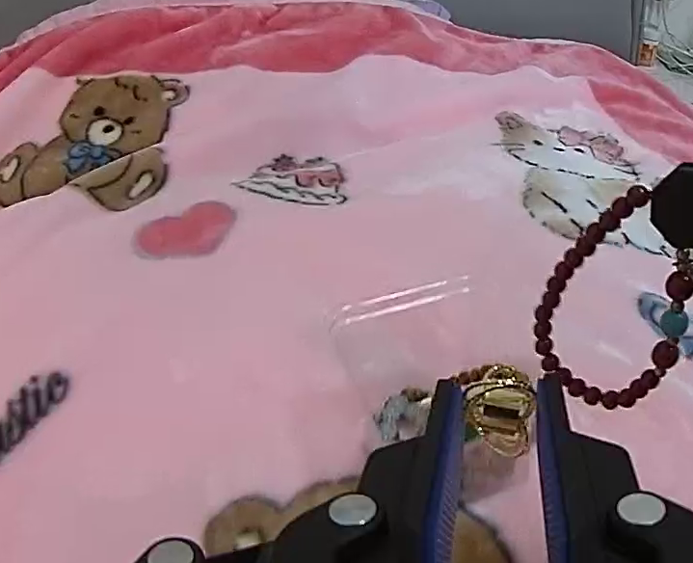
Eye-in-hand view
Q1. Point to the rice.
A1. I'd need a view that shows the rice, and this one doesn't.

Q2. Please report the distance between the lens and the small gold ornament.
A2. 5.1 inches

